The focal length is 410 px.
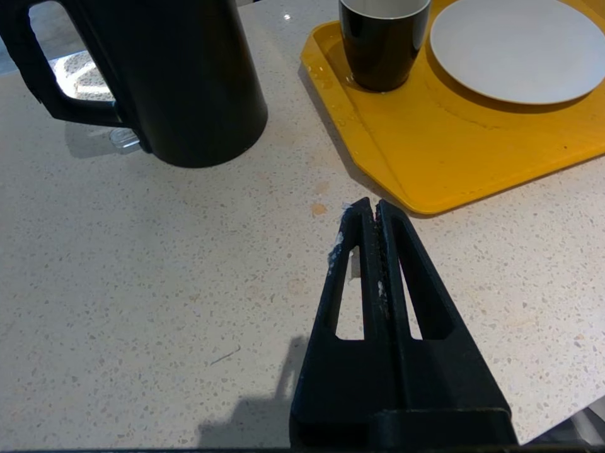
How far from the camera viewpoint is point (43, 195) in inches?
16.80

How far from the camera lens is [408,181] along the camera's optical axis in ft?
1.282

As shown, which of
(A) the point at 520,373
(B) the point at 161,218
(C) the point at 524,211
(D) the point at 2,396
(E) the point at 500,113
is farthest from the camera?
(E) the point at 500,113

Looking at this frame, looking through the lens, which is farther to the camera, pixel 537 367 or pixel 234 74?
pixel 234 74

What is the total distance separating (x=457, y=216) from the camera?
0.369 meters

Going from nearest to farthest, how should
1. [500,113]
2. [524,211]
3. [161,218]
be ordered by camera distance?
1. [524,211]
2. [161,218]
3. [500,113]

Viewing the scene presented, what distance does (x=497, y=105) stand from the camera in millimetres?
433

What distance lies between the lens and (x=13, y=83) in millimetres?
525

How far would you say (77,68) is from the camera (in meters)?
0.521

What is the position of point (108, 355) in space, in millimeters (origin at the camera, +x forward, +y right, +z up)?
(333, -152, -102)

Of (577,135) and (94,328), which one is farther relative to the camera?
(577,135)

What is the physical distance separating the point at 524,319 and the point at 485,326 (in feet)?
0.108

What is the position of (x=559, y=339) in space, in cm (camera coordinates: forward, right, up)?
(30.3, 20.0, -8.8)

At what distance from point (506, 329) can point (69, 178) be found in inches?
17.12

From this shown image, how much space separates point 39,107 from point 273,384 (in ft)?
1.394

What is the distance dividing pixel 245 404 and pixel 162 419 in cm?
6.0

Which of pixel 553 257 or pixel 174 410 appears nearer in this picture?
pixel 174 410

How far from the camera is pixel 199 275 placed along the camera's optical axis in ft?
1.192

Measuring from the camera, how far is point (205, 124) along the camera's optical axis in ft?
1.259

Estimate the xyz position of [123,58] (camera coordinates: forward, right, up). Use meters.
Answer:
(0.325, -0.136, 0.128)

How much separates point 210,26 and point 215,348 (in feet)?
0.821

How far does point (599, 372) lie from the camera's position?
0.945ft

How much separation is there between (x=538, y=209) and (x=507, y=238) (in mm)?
46
